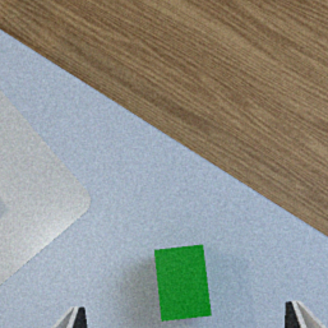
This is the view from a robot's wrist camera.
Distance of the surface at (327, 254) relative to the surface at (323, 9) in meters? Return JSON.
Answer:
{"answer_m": 1.1}
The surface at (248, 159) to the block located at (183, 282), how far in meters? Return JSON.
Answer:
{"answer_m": 0.9}
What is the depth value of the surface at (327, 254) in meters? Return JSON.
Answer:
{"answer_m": 0.4}
